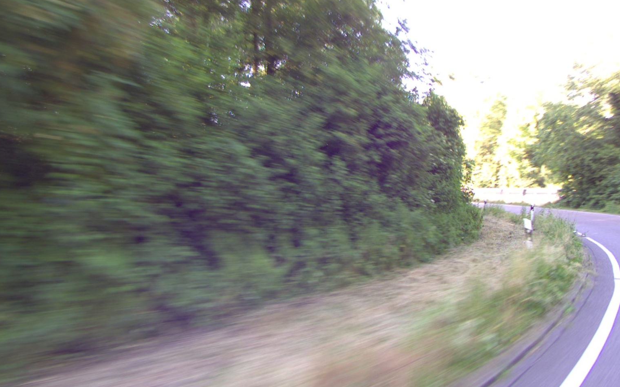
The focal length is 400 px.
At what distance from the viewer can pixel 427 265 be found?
996 cm

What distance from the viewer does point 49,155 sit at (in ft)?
16.0

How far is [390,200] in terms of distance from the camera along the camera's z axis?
11472 millimetres

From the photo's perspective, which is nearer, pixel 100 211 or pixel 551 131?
pixel 100 211

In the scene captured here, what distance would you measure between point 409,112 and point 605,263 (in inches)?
231

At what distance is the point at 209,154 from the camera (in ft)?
22.9

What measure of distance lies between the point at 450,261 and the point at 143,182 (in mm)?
7774

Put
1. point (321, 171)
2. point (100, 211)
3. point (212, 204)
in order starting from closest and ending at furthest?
point (100, 211) < point (212, 204) < point (321, 171)

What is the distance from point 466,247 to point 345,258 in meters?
6.82

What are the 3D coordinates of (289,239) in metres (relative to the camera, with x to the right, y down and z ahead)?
(-0.41, 0.86, 7.93)

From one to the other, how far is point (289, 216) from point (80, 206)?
3.67 m

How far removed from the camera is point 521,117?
77.4 metres

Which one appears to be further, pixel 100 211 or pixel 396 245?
pixel 396 245

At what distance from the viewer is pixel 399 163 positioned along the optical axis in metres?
11.9

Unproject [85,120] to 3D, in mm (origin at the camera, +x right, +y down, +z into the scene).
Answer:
(-2835, -884, 5147)

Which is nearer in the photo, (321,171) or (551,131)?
(321,171)

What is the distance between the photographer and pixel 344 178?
9.72 meters

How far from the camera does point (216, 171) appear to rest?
7.22 m

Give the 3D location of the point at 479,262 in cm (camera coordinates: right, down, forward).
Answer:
(427, 168, 1011)

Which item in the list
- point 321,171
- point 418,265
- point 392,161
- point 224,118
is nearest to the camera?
point 224,118

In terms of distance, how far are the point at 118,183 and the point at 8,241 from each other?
137cm

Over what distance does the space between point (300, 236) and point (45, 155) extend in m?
4.47

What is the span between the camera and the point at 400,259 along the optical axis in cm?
964
